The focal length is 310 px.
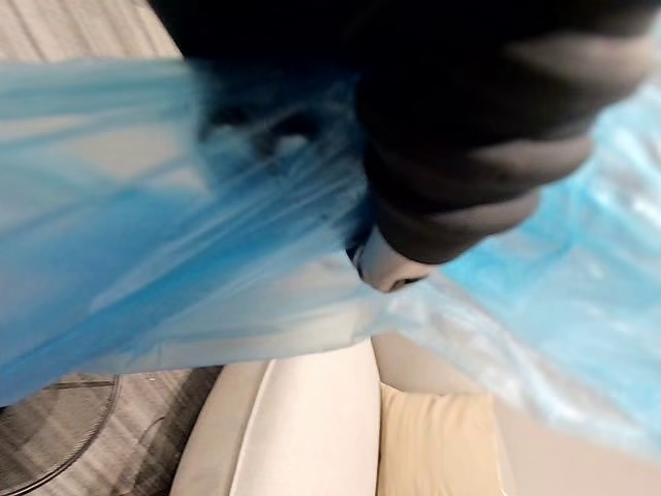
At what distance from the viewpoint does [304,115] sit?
95 mm

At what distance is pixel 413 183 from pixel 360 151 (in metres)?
0.037

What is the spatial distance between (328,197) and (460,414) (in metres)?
0.954

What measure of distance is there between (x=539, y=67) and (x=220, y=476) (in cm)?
60.4

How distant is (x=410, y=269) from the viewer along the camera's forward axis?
0.093 m

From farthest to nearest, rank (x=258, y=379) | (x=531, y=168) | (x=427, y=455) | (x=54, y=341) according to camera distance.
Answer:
(x=427, y=455), (x=258, y=379), (x=54, y=341), (x=531, y=168)

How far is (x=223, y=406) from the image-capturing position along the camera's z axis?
0.566 meters

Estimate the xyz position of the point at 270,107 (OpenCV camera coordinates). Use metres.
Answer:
(-0.021, -0.045, 0.096)

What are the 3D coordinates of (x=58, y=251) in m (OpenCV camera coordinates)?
(-0.105, -0.002, 0.116)

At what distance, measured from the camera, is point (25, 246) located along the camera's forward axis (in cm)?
11.2

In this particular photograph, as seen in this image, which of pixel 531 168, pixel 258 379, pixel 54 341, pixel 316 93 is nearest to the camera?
pixel 531 168

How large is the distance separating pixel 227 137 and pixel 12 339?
0.106 metres

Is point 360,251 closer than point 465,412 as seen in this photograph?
Yes

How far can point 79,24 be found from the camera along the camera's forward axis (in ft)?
2.303

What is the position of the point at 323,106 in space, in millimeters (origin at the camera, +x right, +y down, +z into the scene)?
(-5, -43, 91)

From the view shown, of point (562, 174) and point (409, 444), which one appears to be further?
point (409, 444)

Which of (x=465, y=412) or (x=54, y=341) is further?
(x=465, y=412)

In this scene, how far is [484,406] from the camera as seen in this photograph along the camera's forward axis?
2.981 feet

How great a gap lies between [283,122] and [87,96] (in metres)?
0.082

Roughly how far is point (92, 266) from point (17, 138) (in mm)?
55

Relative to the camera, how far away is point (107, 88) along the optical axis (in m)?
0.118

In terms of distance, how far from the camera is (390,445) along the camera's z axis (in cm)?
81.8

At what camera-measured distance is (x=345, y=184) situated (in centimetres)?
10.4
